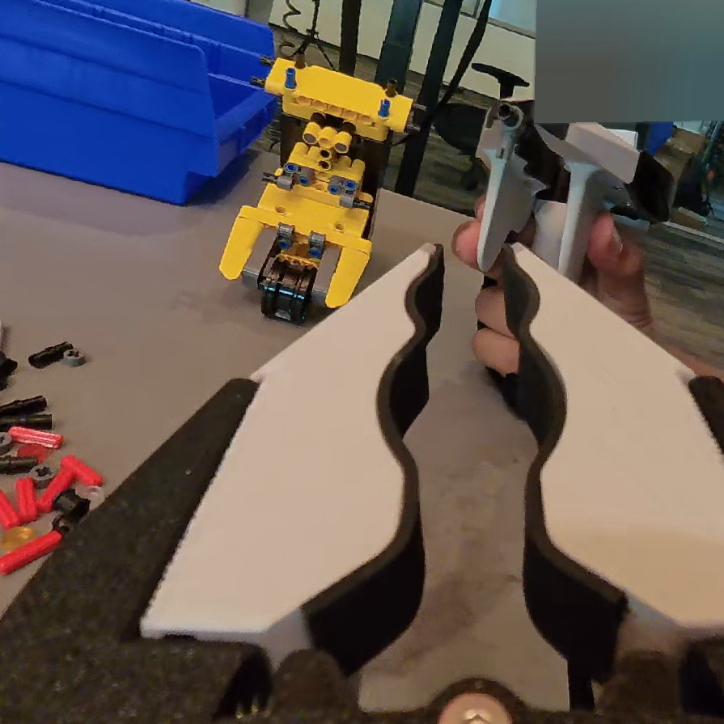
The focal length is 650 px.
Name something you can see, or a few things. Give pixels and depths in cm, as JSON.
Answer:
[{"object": "yellow brick-built vehicle", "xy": [303, 213], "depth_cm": 35.6}, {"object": "grey table", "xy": [139, 297], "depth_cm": 34.2}]

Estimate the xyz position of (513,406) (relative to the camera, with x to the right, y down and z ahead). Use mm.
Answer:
(80, 21, 323)

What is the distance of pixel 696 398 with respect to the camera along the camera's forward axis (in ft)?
0.279

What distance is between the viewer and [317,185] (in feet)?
1.162

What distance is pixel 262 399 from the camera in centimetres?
9.6

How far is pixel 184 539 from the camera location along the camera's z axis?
0.255ft

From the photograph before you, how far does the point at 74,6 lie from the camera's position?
1.857 ft

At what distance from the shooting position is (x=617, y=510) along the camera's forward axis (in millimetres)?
72

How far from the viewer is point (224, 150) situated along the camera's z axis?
0.442 meters

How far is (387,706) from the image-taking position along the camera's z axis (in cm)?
18.5
